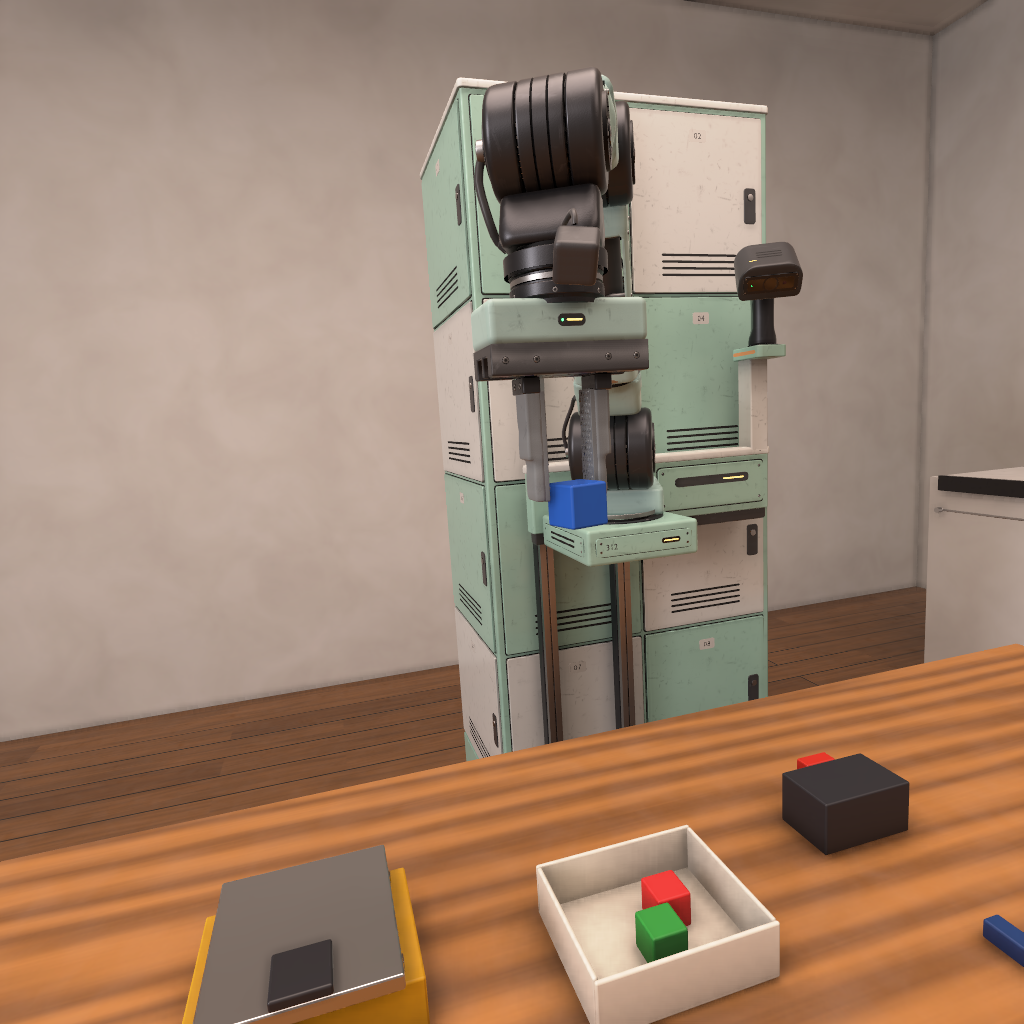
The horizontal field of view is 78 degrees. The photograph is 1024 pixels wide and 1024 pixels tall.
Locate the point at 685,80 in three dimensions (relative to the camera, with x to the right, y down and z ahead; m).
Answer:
(0.871, -2.167, 3.184)

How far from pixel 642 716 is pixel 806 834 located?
57.5 centimetres

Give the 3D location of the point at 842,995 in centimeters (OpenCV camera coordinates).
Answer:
(23.7, 34.6, 45.4)

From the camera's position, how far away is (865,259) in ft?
11.895

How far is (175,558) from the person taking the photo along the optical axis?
9.082 feet

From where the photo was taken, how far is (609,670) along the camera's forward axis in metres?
1.153

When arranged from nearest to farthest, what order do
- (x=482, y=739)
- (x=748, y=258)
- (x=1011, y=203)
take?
(x=748, y=258), (x=482, y=739), (x=1011, y=203)

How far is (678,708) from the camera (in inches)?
47.50

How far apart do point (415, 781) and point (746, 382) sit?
832 millimetres

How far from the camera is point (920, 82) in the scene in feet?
11.780

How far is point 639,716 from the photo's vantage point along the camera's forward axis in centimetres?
118.4

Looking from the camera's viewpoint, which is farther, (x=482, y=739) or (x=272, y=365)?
(x=272, y=365)

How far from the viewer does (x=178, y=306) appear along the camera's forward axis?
2.657 m

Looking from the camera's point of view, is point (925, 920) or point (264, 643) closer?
point (925, 920)

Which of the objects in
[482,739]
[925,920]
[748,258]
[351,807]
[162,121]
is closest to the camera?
[925,920]

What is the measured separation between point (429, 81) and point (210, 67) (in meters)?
0.904

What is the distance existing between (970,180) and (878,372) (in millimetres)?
1079

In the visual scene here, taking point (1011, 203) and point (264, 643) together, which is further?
point (1011, 203)

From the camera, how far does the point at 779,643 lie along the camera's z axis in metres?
3.217

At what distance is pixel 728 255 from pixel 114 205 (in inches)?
100.89

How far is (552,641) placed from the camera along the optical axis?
1079 mm

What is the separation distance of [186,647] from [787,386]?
132.37 inches

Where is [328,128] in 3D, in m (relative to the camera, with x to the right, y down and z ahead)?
(-0.793, -1.658, 2.741)
